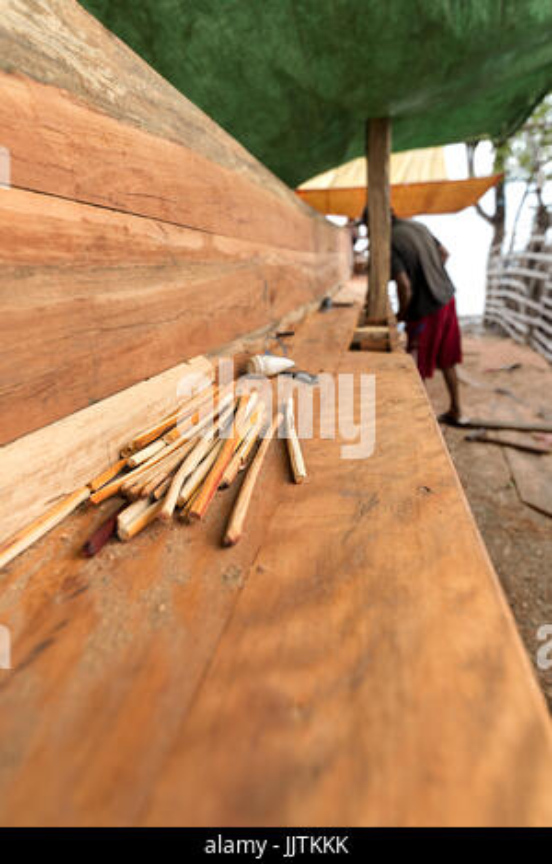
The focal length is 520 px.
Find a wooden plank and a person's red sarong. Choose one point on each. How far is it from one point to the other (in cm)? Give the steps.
Wooden plank: pixel (378, 218), depth: about 295.5 cm
Person's red sarong: pixel (435, 339), depth: about 330.9 cm
Offset in the image plane: about 76.4 cm
Depth offset = 330.9 - 295.5 = 35.4 cm
Total distance = sqrt(offset in the image plane^2 + depth offset^2) = sqrt(76.4^2 + 35.4^2) = 84.2 cm
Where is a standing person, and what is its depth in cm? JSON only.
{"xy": [427, 306], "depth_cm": 325.7}
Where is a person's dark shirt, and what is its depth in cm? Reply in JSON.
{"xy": [420, 268], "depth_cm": 316.6}
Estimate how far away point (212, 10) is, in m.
1.677
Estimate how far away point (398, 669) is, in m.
0.888
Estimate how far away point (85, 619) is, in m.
0.973
